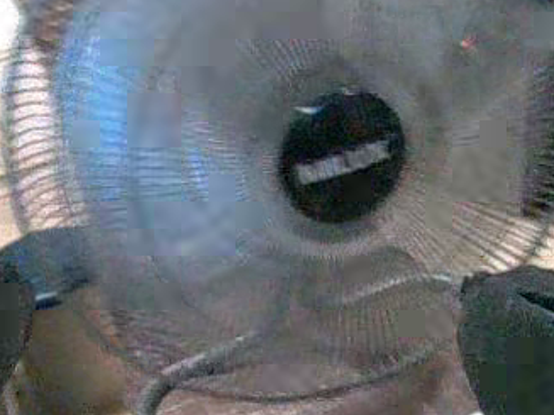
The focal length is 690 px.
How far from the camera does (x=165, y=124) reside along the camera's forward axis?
42.4 centimetres

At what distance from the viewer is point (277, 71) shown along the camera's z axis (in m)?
0.43

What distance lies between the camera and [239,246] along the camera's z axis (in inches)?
18.71

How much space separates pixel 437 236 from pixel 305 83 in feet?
0.57

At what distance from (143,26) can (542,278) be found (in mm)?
357

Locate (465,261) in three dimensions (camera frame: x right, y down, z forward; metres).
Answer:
(0.142, 0.042, 0.551)

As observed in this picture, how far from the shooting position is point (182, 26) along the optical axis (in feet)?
1.36

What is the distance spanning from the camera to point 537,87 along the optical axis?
1.611ft

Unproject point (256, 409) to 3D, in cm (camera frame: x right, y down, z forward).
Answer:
(-1.9, 18.3, 62.7)

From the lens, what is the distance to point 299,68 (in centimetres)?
43.0

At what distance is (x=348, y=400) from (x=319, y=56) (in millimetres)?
325

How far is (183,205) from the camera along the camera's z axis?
44.6 centimetres

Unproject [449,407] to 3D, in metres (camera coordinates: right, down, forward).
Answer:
(0.145, 0.171, 0.609)

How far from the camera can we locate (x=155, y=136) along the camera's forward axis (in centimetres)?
42.5

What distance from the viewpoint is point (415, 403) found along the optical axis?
61.6 cm
